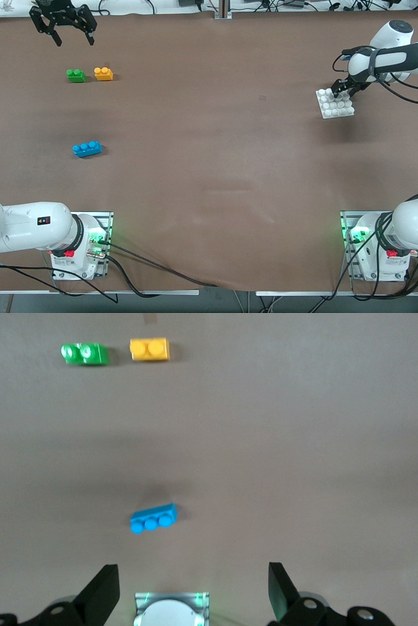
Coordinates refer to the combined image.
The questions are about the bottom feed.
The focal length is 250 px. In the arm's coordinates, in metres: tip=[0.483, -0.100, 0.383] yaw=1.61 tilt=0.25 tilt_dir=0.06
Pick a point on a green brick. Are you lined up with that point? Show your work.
Green brick: pixel (83, 353)
Spot straight below the gripper: (204, 440)
Offset right in the image ≈ -0.202 m
Offset up in the image ≈ 0.165 m
Image right, in the arm's axes = (cos(yaw), sin(yaw)) = (cos(1.61), sin(1.61)) = (-0.039, 0.999)
Image up, in the arm's axes = (-sin(yaw), cos(yaw)) = (-0.999, -0.039)
Move = offset right × image right + offset up × image up = -0.202 × (-0.039, 0.999) + 0.165 × (-0.999, -0.039) = (-0.157, -0.208) m
New position = tip + move = (0.483, -0.100) + (-0.157, -0.208) = (0.326, -0.308) m
Distance to move = √((-0.157)² + (-0.208)²) = 0.261 m
Lined up (within 0.02 m)? 0.261 ≥ 0.02, so no
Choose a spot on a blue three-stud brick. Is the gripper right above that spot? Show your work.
Blue three-stud brick: pixel (153, 518)
Spot straight below the gripper: (204, 440)
Offset right in the image ≈ -0.113 m
Offset up in the image ≈ -0.158 m
Image right, in the arm's axes = (cos(yaw), sin(yaw)) = (cos(1.61), sin(1.61)) = (-0.039, 0.999)
Image up, in the arm's axes = (-sin(yaw), cos(yaw)) = (-0.999, -0.039)
Move = offset right × image right + offset up × image up = -0.113 × (-0.039, 0.999) + (-0.158) × (-0.999, -0.039) = (0.162, -0.107) m
New position = tip + move = (0.483, -0.100) + (0.162, -0.107) = (0.645, -0.207) m
Distance to move = √(0.162² + (-0.107)²) = 0.194 m
Lined up (within 0.02 m)? 0.194 ≥ 0.02, so no
